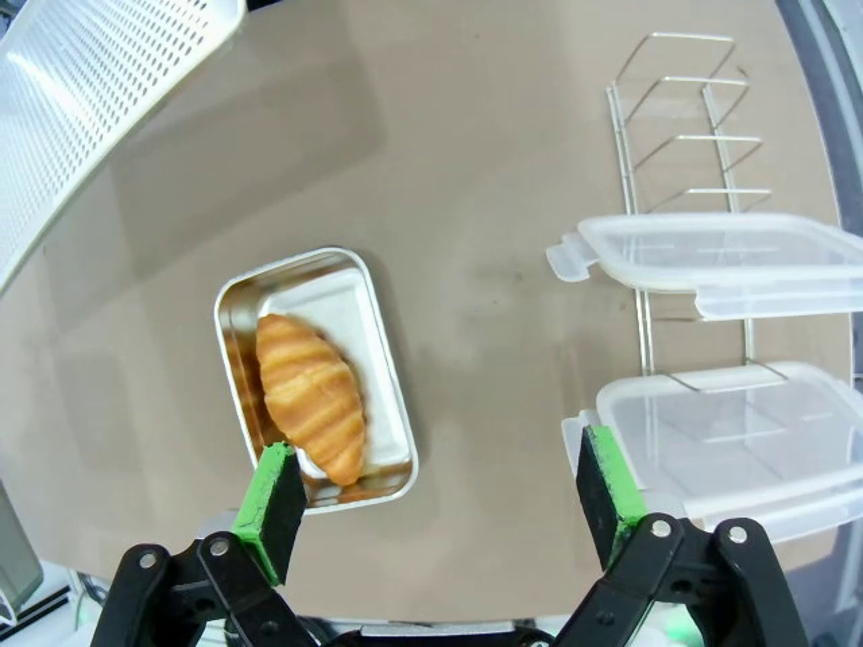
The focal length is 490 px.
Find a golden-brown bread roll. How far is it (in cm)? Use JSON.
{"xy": [313, 401], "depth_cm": 34.7}
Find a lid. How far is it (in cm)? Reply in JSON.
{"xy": [757, 441], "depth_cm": 24.6}
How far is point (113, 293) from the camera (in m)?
0.43
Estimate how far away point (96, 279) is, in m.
0.43
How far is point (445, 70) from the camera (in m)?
0.36
